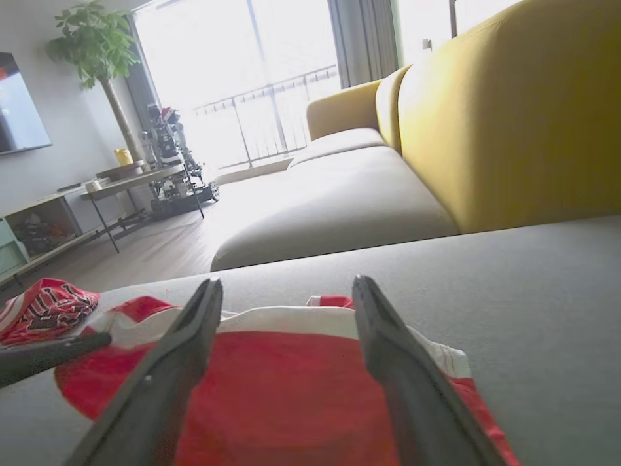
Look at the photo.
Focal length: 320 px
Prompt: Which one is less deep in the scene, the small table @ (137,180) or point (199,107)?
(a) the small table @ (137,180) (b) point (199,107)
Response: a

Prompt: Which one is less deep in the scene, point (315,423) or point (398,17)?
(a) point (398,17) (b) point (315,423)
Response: b

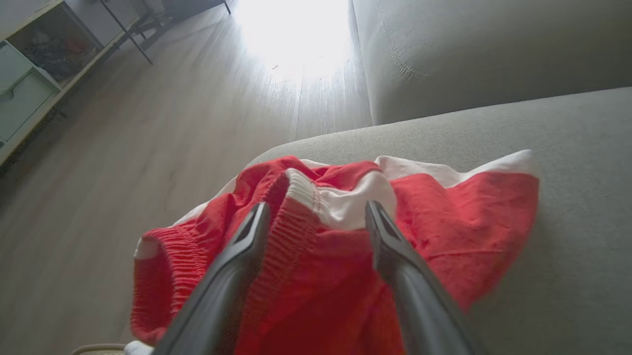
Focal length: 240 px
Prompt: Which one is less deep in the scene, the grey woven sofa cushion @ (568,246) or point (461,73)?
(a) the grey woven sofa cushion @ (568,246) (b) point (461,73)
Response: a

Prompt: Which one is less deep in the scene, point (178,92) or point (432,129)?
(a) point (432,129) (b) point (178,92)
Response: a

